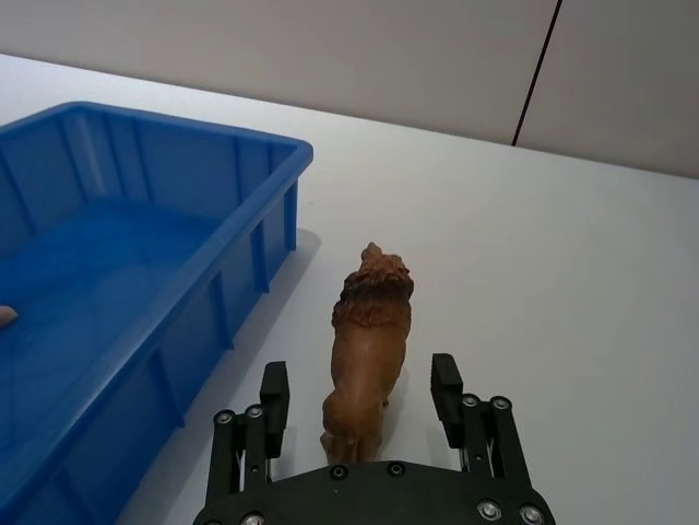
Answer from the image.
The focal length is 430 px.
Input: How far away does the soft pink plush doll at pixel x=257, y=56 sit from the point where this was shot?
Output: This photo doesn't show any soft pink plush doll.
Input: Where in the image do you see the reddish-brown lion-like doll, and how far from the camera (in centimeters)?
Output: x=371, y=327, 17.3 centimetres
